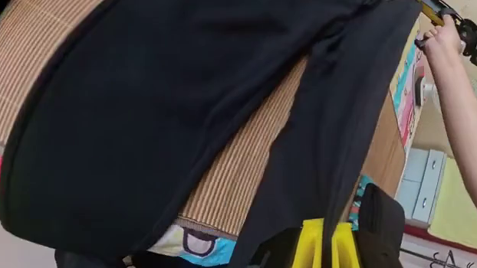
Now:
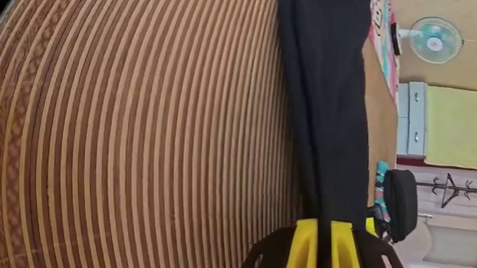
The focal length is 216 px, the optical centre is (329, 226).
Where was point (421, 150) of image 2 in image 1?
[426, 218]
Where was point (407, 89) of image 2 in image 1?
[426, 156]
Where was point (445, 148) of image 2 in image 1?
[453, 222]
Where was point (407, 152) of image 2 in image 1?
[412, 217]
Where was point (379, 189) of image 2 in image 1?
[357, 204]
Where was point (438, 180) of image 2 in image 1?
[438, 255]
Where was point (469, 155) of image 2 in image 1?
[476, 235]
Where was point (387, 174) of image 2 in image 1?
[368, 189]
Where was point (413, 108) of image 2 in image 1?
[428, 174]
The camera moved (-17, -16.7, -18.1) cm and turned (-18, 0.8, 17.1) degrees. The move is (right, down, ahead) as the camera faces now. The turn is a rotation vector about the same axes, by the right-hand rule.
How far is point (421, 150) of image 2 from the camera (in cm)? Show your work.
Same point in image 1: (426, 218)
Lens distortion: too large to triangulate
Depth by eye ≈ 199.2 cm
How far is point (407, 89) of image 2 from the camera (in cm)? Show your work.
Same point in image 1: (426, 156)
Lens distortion: too large to triangulate
Depth by eye ≈ 191.7 cm
